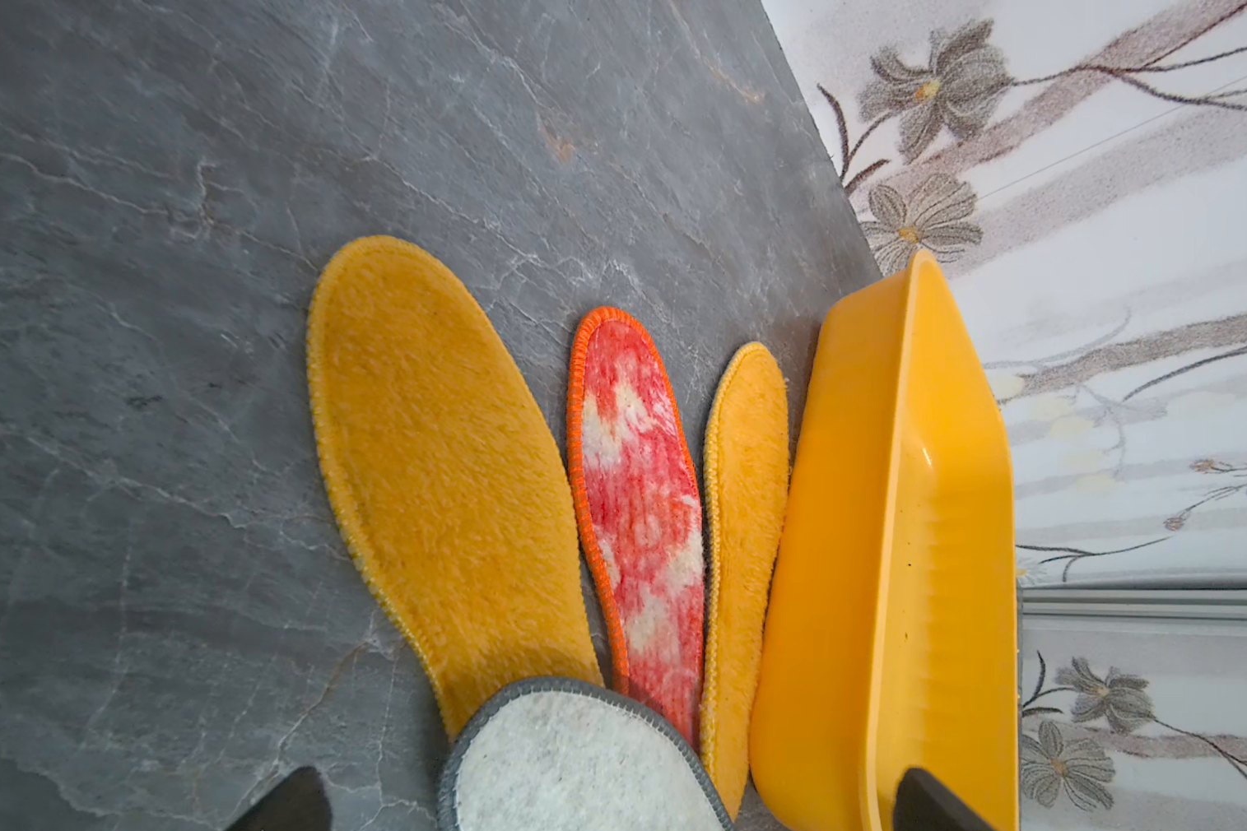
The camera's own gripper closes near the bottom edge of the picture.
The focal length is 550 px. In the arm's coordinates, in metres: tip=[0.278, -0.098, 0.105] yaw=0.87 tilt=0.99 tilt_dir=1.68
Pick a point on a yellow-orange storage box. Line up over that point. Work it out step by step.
Yellow-orange storage box: at (881, 556)
Going straight down, the gripper lands at: (385, 719)
Offset right in the image ≈ 0.194 m
Offset up in the image ≈ 0.048 m
Image right, in the arm's axes = (cos(yaw), sin(yaw)) = (cos(0.87), sin(0.87)) = (0.645, 0.764)
Image up, in the arm's axes = (-sin(yaw), cos(yaw)) = (-0.764, 0.645)
Move = offset right × image right + offset up × image up = 0.194 × (0.645, 0.764) + 0.048 × (-0.764, 0.645) = (0.088, 0.179) m
New position = tip + move = (0.278, -0.098) + (0.088, 0.179) = (0.366, 0.081) m
Distance to move = √(0.088² + 0.179²) = 0.199 m
Lined up to begin with (within 0.02 m)? 0.199 ≥ 0.02, so no
